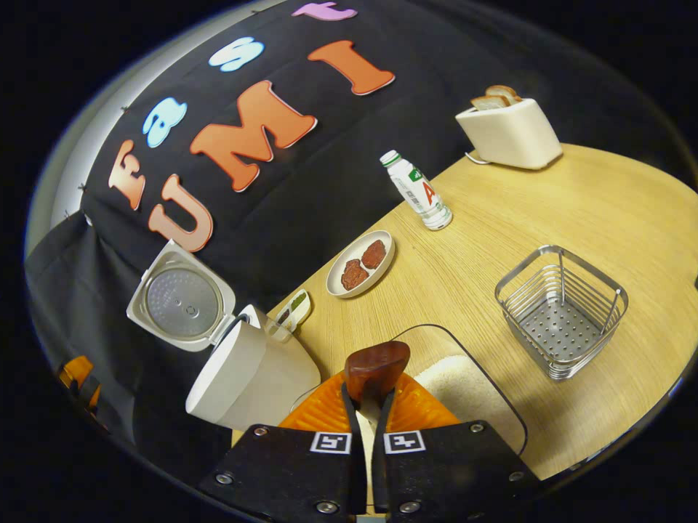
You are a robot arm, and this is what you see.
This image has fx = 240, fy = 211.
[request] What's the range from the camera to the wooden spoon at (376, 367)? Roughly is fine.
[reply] 0.10 meters or so.
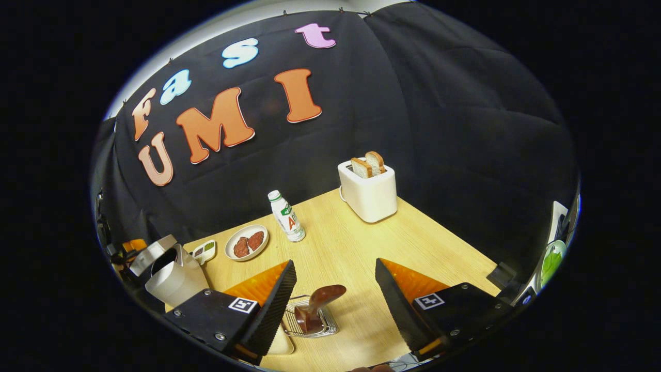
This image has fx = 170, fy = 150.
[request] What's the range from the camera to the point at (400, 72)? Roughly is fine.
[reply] 0.63 meters or so.
